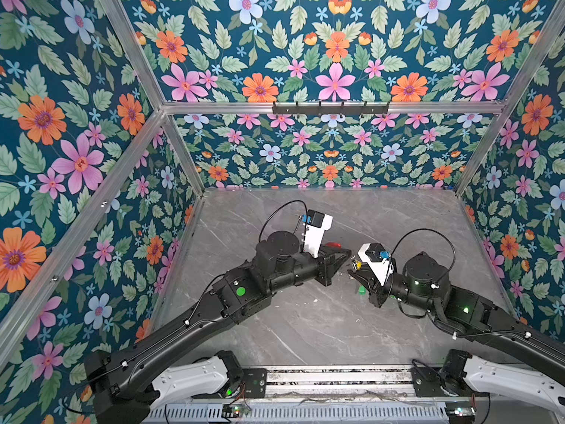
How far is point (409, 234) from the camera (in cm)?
50.1
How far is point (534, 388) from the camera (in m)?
0.519
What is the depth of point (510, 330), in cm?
46.8
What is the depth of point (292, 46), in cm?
81.1
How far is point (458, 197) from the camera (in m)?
1.266
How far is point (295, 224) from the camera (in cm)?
111.1
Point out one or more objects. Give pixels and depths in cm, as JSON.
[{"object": "white perforated cable duct", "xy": [187, 412], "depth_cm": 71.9}, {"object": "aluminium base rail", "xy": [378, 382], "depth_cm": 76.9}]
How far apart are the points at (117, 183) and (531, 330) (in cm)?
97.8
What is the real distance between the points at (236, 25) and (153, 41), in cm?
25.6
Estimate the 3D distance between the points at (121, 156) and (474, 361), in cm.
107.0
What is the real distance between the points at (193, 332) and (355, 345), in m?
0.549
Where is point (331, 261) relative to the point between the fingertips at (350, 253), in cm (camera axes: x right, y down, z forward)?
-4.9, 0.5, -8.4
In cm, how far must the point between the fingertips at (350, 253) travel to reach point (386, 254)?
9.7
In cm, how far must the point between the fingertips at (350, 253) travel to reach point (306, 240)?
12.6
